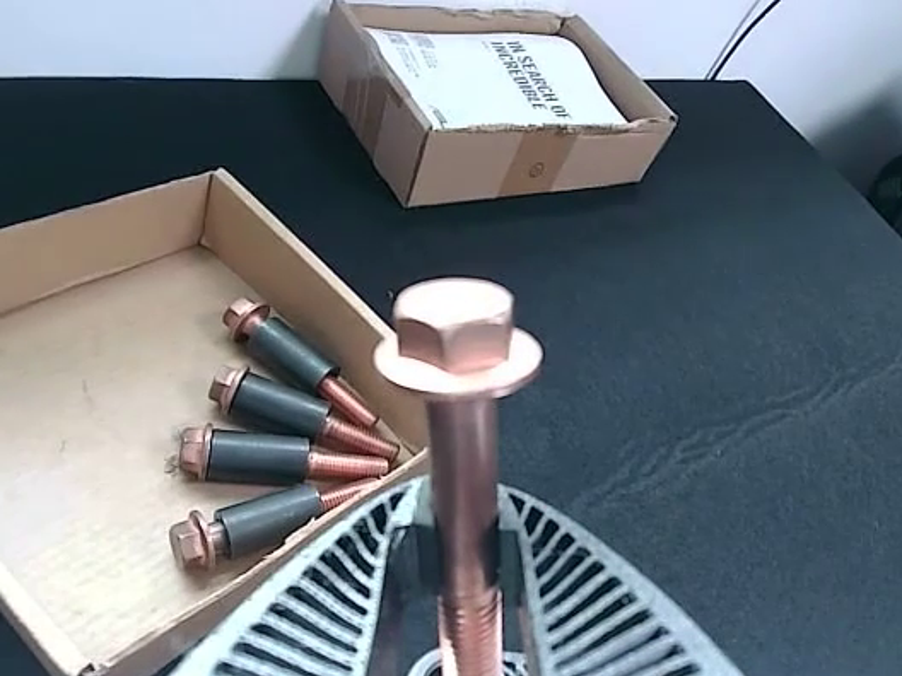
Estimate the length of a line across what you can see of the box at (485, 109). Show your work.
Real size: about 20.6 cm
Edges: (333, 101), (676, 119)
Apparent size = sqrt((676 - 333)^2 + (119 - 101)^2) = 343 px
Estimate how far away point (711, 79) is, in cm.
66.1
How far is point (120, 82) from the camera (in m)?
0.390
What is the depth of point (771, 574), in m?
0.373
